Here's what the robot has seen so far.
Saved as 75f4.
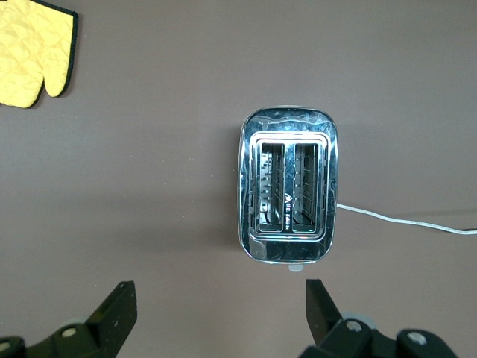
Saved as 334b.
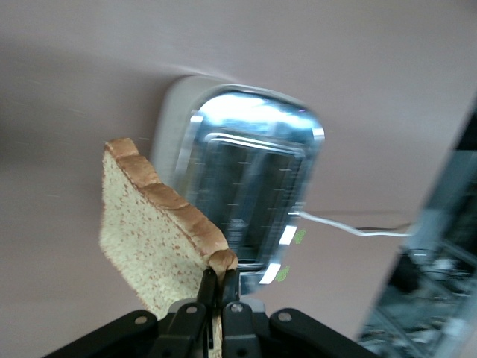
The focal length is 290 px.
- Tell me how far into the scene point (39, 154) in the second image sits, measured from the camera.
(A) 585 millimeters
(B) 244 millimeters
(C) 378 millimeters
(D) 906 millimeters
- (C)
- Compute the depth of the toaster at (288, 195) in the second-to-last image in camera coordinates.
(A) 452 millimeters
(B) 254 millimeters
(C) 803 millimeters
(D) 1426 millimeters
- (A)
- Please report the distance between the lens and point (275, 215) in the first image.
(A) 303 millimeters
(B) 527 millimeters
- (B)
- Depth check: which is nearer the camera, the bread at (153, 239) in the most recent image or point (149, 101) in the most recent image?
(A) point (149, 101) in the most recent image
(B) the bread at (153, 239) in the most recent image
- (B)
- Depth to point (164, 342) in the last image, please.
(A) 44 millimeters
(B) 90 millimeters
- (B)
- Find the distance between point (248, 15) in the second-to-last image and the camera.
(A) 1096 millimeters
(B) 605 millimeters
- (B)
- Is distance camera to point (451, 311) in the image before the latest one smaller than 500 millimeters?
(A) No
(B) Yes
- (A)
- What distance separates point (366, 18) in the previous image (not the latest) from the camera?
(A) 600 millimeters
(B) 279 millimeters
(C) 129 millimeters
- (A)
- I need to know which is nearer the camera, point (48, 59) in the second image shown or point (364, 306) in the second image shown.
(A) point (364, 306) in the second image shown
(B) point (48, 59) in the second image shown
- (B)
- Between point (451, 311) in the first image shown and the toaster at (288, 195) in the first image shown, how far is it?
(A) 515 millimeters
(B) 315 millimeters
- (A)
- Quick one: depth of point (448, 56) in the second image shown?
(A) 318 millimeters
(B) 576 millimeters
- (B)
